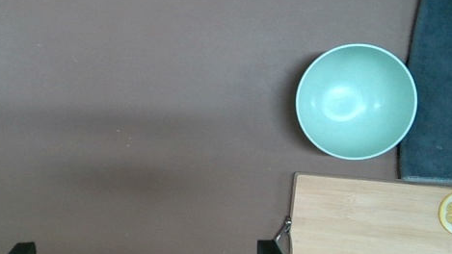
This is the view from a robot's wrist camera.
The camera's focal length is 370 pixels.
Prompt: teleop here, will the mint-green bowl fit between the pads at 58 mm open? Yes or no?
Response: No.

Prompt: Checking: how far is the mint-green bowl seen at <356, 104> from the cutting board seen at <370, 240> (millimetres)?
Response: Around 174 mm, point to point.

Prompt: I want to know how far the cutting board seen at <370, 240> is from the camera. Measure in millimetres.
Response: The depth is 470 mm.

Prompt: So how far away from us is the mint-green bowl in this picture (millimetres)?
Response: Its depth is about 462 mm.

